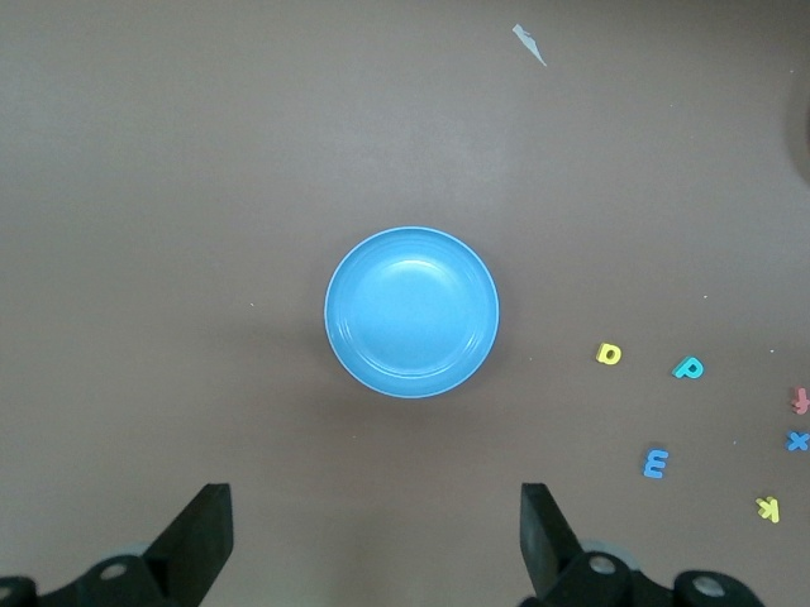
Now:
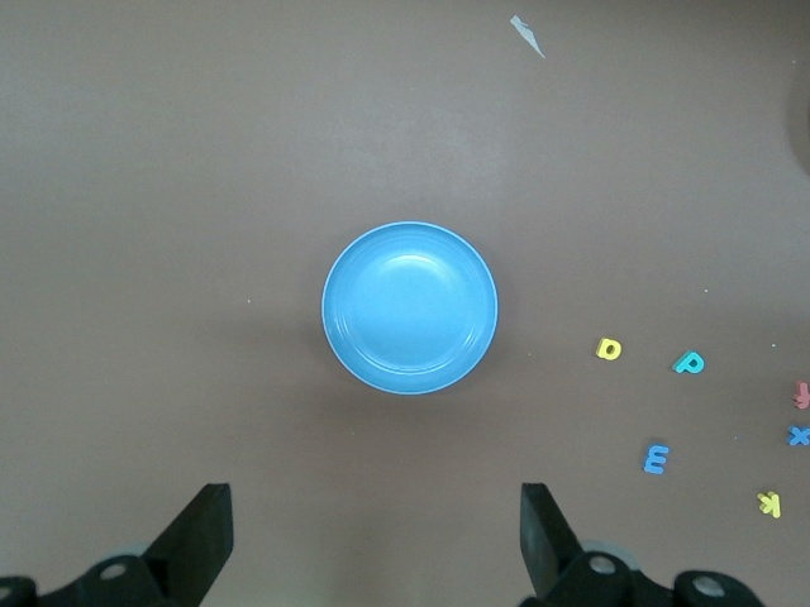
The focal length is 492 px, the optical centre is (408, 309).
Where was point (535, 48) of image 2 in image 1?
[537, 56]
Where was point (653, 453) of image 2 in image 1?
[653, 457]
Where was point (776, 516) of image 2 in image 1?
[775, 521]
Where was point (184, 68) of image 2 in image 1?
[189, 74]
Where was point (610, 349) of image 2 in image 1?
[610, 354]
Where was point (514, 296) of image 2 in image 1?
[515, 301]
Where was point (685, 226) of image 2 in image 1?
[684, 233]
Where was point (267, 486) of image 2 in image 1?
[269, 488]
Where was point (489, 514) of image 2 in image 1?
[489, 517]
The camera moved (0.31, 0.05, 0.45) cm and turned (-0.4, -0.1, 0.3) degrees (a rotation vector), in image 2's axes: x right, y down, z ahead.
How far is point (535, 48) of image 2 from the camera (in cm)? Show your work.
Match in image 1: (537, 56)
Lens distortion: small
Without the rotation = (537, 56) rotated by (0.4, 0.1, -0.3) degrees = (537, 51)
Parallax in y = 51 − 48 = 3 px, too small to triangulate
Depth by eye ≈ 53.1 cm
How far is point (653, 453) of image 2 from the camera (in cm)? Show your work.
Match in image 1: (653, 457)
Lens distortion: small
Without the rotation = (653, 457) rotated by (0.4, 0.1, -0.3) degrees = (654, 452)
Parallax in x = 654 − 653 = 1 px, too small to triangulate
Depth by eye ≈ 60.2 cm
